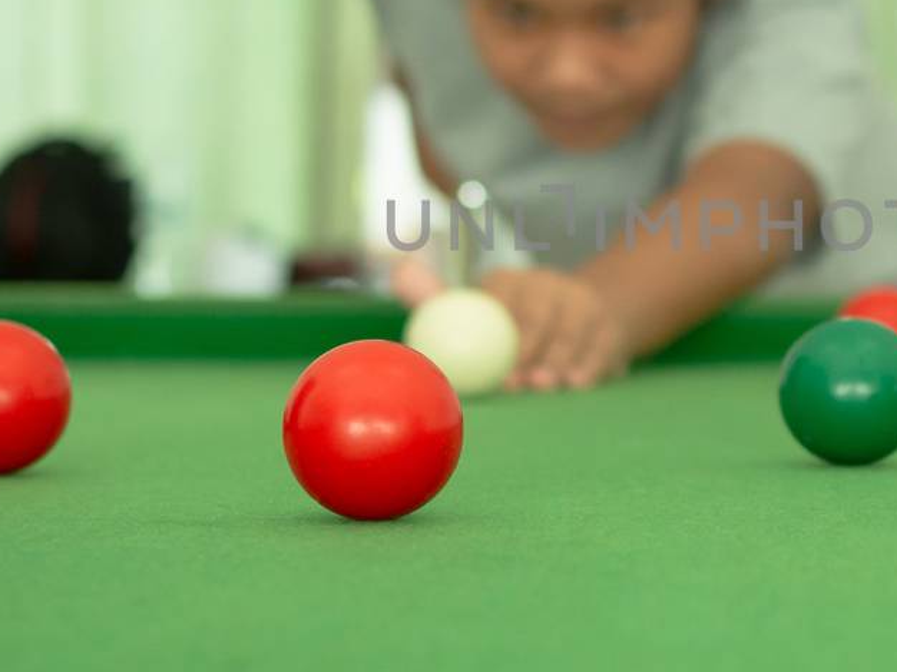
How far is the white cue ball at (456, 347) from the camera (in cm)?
201.4
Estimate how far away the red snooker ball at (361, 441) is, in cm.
116.4
